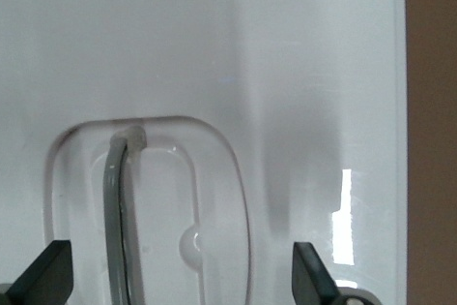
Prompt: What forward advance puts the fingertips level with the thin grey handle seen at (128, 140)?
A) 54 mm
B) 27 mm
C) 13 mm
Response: C

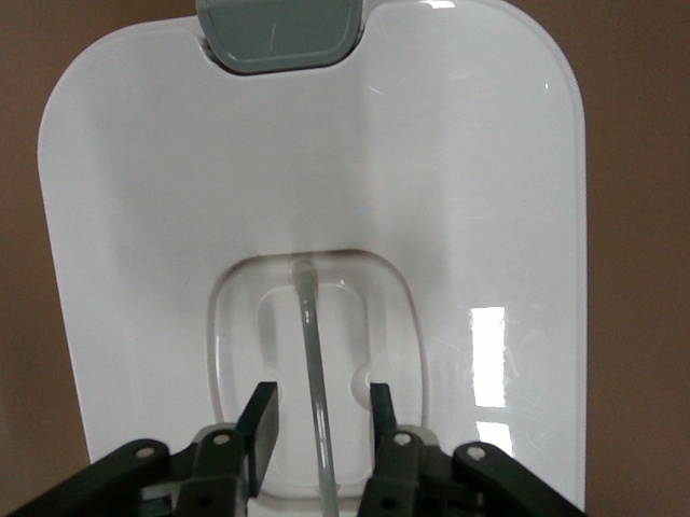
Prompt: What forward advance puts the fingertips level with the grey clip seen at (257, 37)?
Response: 8 mm.

